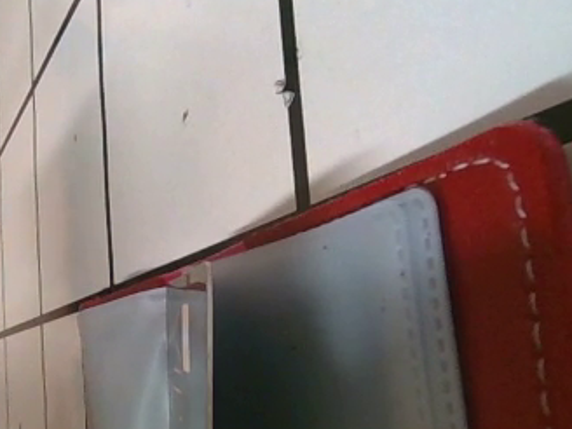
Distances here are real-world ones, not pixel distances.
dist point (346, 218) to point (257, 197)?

4.1 centimetres

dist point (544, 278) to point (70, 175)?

19.8 centimetres

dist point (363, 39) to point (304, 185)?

2.3 centimetres

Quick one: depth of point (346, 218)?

8.2 centimetres

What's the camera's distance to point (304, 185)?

10.8 centimetres

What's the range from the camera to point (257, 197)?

12.1 centimetres

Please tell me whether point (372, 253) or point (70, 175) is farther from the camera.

point (70, 175)

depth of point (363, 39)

9.8 centimetres

